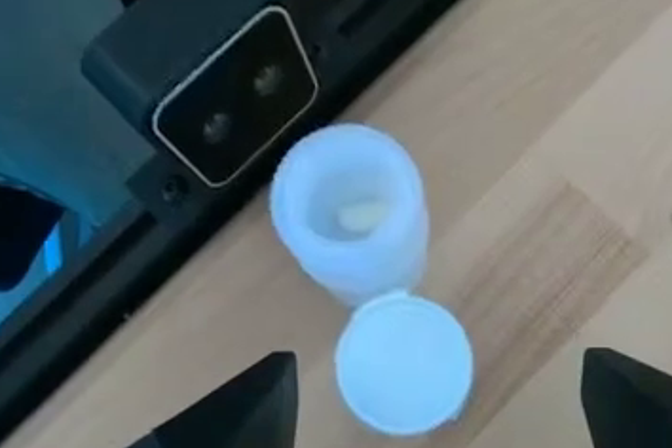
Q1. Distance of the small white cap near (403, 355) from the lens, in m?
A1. In camera coordinates, the small white cap near (403, 355) has a depth of 0.119 m.

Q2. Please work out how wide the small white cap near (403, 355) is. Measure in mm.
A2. The small white cap near (403, 355) measures 26 mm across.

